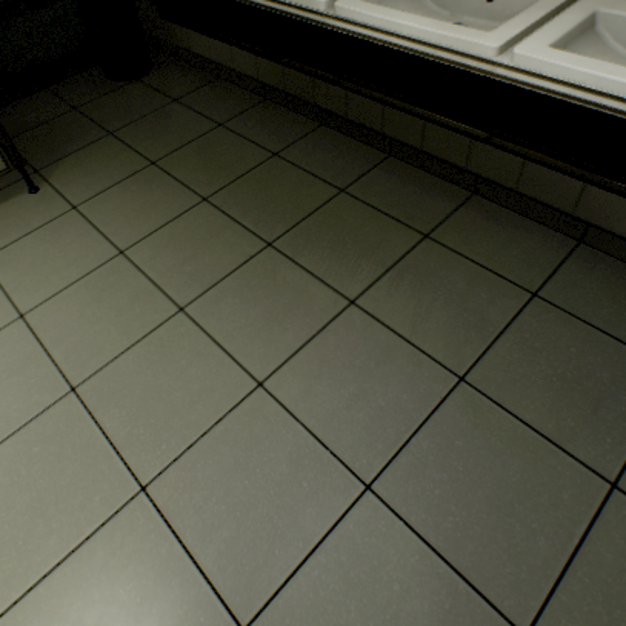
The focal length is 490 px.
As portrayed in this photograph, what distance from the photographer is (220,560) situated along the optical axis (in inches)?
59.2

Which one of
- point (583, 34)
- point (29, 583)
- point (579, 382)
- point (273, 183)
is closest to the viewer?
point (583, 34)

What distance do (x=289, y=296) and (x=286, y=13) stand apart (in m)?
1.09

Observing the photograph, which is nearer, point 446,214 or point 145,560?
point 145,560

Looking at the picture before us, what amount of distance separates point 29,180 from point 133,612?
2163 mm

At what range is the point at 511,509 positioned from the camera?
1.55 meters

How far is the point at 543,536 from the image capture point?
4.94 feet

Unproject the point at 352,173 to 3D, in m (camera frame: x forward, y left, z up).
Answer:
(2.52, -0.21, 0.74)

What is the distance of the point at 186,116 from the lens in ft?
9.75

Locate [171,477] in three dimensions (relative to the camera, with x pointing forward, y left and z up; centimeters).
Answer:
(165, 46, -52)

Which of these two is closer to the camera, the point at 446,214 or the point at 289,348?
the point at 289,348

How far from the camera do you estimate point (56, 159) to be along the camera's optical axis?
9.11ft

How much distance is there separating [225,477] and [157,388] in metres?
0.43

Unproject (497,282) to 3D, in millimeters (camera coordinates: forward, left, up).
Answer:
(2039, -739, 138)

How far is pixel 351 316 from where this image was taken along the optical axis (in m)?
1.98

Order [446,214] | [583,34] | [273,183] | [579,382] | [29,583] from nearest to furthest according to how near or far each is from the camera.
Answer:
[583,34]
[29,583]
[579,382]
[446,214]
[273,183]

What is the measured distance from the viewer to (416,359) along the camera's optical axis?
72.9 inches

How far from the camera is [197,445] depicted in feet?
5.59

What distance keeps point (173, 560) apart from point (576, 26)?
1.88m

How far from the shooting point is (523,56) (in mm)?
1225

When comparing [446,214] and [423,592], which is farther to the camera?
[446,214]

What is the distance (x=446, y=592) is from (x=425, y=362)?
69 centimetres

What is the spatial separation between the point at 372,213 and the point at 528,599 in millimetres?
1531
